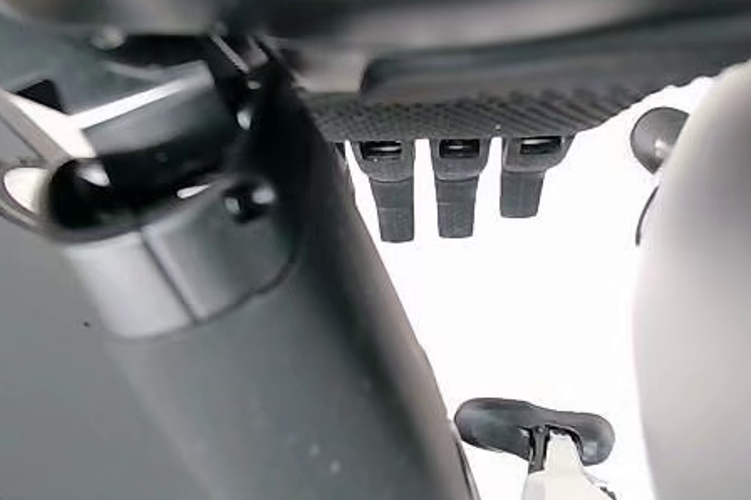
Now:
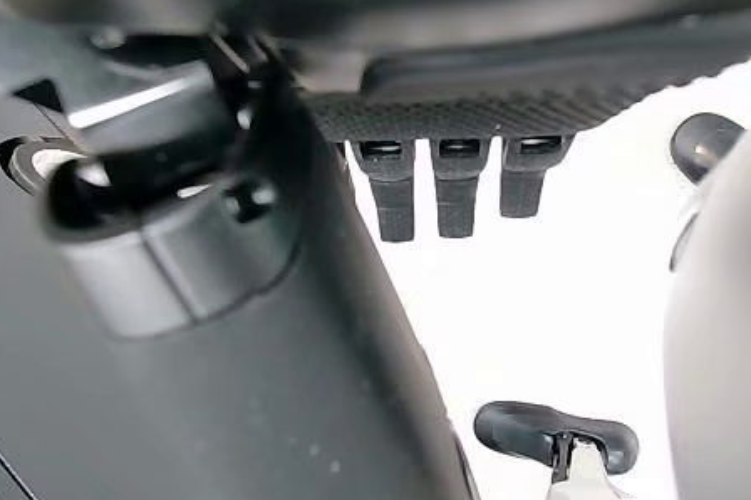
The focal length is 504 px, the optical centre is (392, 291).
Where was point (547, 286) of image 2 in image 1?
[461, 270]
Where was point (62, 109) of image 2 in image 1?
on the gripper
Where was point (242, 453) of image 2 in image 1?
on the gripper
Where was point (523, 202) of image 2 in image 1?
on the gripper
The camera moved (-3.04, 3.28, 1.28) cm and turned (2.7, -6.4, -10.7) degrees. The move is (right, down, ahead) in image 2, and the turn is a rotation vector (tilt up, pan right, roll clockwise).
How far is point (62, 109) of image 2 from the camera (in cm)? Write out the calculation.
In image 1: it moves with the camera, so can't triangulate
Depth by eye: about 5.3 cm
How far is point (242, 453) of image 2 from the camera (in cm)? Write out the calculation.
In image 1: it moves with the camera, so can't triangulate
Depth by eye: about 6.4 cm
